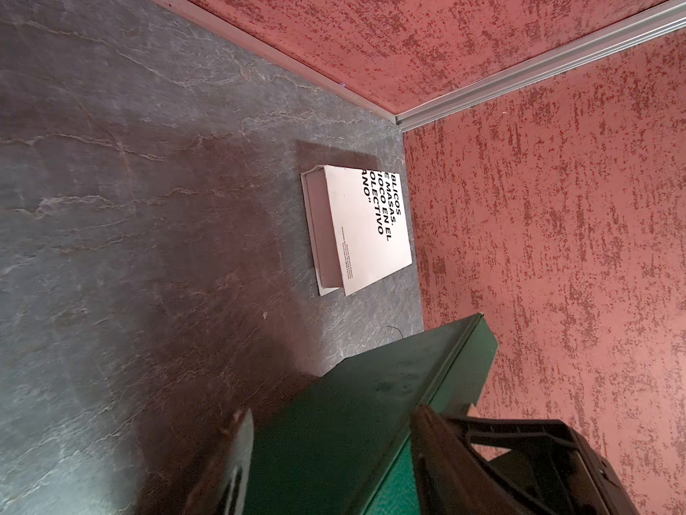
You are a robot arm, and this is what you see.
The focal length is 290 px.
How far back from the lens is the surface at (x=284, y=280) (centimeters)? About 34.3 centimeters.
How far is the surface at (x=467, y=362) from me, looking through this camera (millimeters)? About 196 millimeters.
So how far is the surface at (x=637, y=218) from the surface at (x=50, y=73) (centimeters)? About 78.1 centimeters.
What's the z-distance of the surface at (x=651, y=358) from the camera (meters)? About 0.534 meters.
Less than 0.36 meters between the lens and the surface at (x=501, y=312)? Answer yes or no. No.
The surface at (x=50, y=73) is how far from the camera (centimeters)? About 18.4 centimeters.
